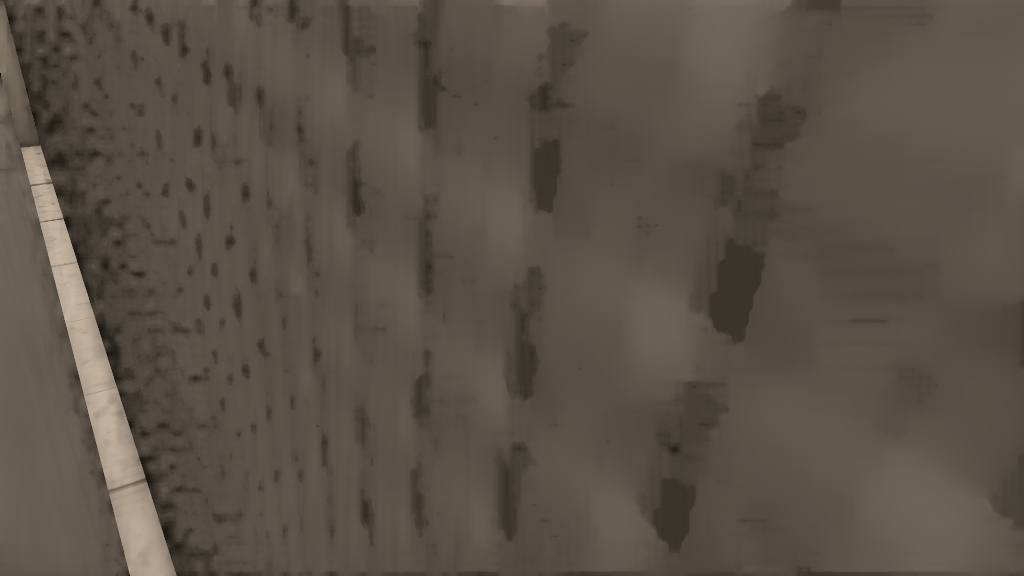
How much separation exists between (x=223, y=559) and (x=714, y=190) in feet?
2.156

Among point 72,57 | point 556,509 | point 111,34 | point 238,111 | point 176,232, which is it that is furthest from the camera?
point 72,57

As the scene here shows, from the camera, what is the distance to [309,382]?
0.248 metres

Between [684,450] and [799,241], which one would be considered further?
[684,450]

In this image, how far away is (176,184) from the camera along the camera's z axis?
1.275 ft

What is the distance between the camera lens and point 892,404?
0.069m

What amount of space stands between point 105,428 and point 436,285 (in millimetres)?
2024

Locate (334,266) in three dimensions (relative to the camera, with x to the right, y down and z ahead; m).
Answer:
(-0.049, -0.006, 0.198)

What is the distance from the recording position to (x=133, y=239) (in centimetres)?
65.6

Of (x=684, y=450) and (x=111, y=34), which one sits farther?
(x=111, y=34)

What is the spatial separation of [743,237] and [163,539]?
5.831 ft

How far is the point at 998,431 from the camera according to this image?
0.061 m

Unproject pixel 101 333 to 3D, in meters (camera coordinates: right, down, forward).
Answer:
(-1.182, 0.131, 2.068)

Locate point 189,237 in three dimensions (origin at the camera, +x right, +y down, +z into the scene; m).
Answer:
(-0.176, -0.028, 0.392)

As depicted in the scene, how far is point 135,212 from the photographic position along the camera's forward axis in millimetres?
591

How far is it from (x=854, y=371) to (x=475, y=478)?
96 millimetres

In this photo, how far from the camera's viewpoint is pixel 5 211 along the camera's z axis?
1.297 ft

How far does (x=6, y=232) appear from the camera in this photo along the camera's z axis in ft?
1.151

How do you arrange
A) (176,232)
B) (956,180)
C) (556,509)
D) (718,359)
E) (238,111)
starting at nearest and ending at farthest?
(956,180)
(718,359)
(556,509)
(238,111)
(176,232)

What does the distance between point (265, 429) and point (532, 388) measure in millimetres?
245

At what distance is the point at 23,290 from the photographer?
36.4 centimetres

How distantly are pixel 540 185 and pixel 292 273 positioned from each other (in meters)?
0.148

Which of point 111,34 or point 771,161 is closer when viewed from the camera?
point 771,161
